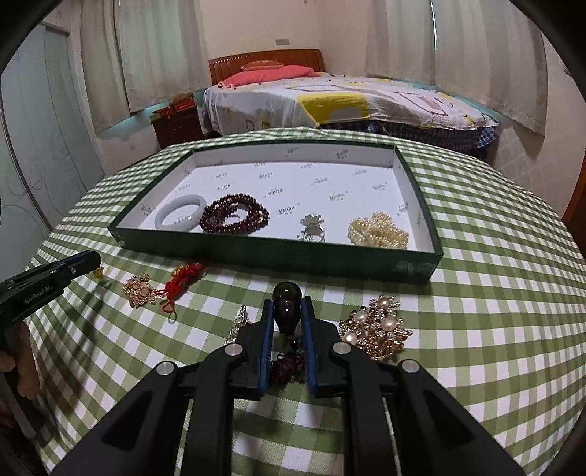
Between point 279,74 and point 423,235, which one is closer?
point 423,235

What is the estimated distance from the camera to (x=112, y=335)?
0.145 meters

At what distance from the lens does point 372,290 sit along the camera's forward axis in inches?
6.20

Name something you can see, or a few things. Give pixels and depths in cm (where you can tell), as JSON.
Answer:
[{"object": "white bangle", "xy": [180, 216]}, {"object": "dark gourd pendant", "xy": [288, 305], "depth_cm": 11.8}, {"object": "bed", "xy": [329, 98], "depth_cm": 48.9}, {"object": "gold pearl brooch", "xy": [375, 327], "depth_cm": 12.6}, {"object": "silver ring", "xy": [312, 227]}]

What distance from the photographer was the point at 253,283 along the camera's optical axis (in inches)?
6.85

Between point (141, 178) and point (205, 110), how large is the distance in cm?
209.4

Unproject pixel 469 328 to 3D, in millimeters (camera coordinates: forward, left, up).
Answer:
(119, -138, -58)

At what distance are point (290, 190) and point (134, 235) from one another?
0.186m

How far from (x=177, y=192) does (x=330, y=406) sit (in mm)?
325

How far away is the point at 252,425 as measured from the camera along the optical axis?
0.100 m

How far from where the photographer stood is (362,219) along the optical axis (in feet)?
0.697

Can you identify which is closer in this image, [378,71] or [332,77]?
[378,71]

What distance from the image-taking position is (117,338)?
14.3 cm

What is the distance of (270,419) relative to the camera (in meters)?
0.103

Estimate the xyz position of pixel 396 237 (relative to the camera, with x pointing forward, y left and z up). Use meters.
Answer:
(0.169, -0.091, 0.011)

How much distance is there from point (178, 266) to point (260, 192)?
0.134 m

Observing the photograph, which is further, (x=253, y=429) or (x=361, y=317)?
(x=361, y=317)

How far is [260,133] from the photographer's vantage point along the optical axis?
46.9 centimetres
